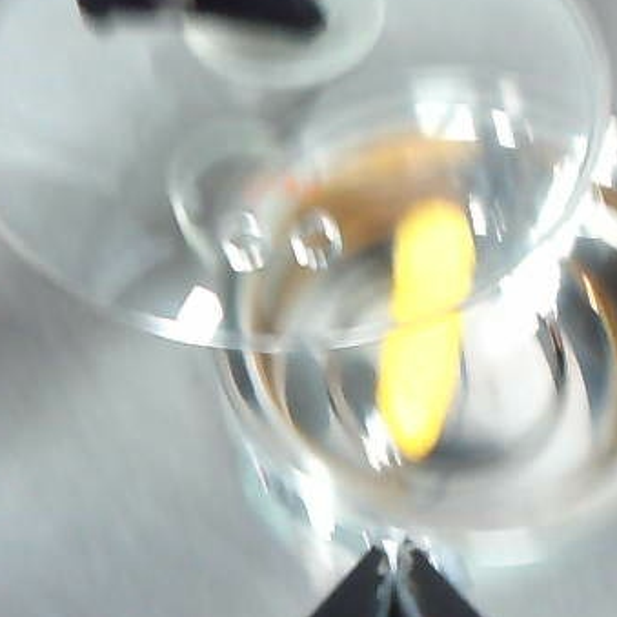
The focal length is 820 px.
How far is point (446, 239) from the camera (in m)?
0.430
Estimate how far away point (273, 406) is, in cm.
34.7
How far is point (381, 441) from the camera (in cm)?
42.6
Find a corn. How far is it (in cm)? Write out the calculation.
Position in the image: (426, 330)
Opposite edges: (407, 460), (441, 198)
Size in pixels = √((441 − 407)² + (460 − 198)²) = 264 px
Real size ≈ 14.1 cm
Distance from the camera = focal length × real size / size in pixels = 820 × 14.1 / 264 = 43.8 cm
